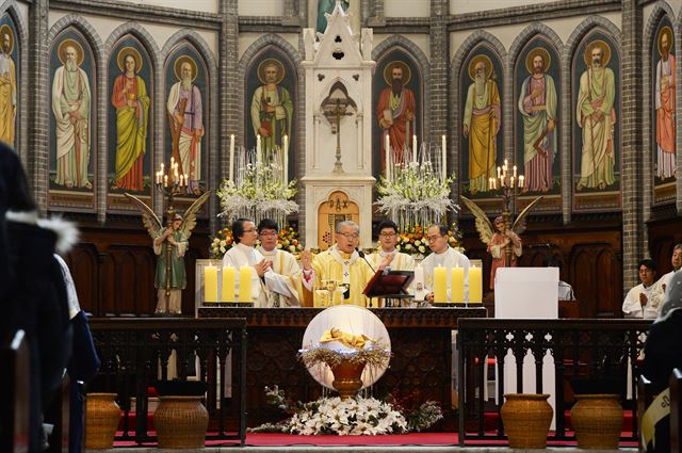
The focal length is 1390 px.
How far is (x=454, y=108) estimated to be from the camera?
2505 centimetres

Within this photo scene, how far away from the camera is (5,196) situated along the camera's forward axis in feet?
15.8

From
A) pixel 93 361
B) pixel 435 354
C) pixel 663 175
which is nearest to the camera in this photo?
pixel 93 361

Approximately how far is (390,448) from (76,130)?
46.2ft

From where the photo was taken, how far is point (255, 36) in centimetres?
2536

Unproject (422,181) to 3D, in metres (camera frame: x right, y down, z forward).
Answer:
(1.13, -0.62, 19.28)

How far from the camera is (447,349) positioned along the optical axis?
12703 mm

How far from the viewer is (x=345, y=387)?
1203 cm

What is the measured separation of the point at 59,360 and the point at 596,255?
18.7 m

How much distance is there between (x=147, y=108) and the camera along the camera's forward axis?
2430cm

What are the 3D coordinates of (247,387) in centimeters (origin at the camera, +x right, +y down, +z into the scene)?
(-85, 146, 1261)

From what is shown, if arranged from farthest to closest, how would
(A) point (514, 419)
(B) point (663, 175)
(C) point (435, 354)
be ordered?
(B) point (663, 175), (C) point (435, 354), (A) point (514, 419)

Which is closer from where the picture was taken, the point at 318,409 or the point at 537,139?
the point at 318,409

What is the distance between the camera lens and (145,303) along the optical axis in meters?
23.6

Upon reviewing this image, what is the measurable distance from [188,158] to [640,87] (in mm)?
7972

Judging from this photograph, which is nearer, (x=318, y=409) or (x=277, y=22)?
(x=318, y=409)

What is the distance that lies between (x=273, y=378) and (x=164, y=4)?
13388 millimetres

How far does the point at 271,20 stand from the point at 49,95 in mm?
4568

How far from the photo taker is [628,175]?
74.6ft

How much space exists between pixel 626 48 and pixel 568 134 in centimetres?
179

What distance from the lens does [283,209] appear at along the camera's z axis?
20.0 m

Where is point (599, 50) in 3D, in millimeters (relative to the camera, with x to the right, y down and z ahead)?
(4415, -3004, 23672)
